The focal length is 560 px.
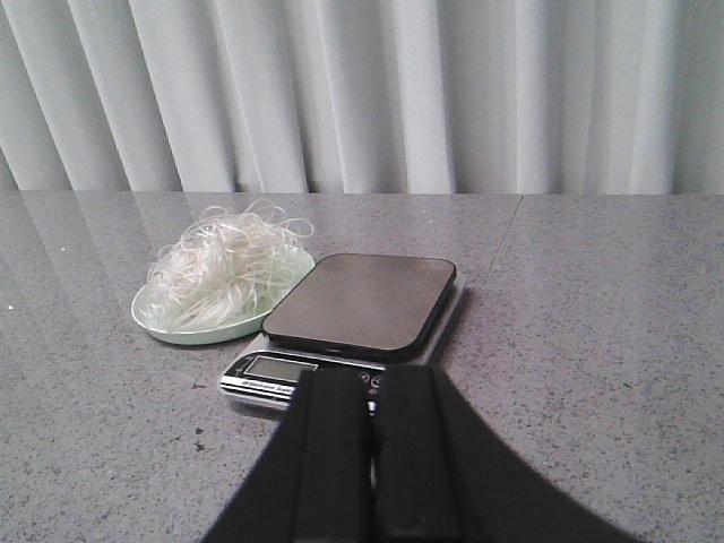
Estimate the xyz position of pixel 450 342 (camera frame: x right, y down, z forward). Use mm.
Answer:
(76, 69, 459)

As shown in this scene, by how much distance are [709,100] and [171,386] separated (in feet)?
2.05

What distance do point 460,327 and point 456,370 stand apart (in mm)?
57

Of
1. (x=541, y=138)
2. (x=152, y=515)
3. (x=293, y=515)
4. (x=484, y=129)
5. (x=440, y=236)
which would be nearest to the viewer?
(x=293, y=515)

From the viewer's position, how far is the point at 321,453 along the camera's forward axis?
0.265 feet

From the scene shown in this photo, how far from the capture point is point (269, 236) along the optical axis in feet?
1.79

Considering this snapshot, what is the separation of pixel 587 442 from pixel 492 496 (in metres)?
0.32

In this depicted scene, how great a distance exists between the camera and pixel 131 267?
2.230ft

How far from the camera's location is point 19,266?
733 mm

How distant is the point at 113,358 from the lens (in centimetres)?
51.0

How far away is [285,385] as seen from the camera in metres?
0.41

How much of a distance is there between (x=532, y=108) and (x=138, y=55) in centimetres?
62.0

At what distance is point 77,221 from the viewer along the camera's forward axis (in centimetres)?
86.6

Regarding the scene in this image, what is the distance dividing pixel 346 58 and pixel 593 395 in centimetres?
53.8

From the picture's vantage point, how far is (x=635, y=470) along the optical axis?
0.33 m

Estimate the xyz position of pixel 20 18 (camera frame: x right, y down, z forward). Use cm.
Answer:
(-54.9, -39.0, 91.3)

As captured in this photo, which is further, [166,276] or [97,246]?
[97,246]

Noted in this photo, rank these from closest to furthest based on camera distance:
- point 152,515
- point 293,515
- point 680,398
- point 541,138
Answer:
point 293,515, point 152,515, point 680,398, point 541,138

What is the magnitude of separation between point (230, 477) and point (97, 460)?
0.10m

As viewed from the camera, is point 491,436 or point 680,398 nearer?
point 491,436

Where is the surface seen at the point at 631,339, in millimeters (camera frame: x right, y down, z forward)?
(209, 62, 430)

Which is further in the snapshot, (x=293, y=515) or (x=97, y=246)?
(x=97, y=246)

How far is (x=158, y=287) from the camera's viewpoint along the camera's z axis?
52.9 cm
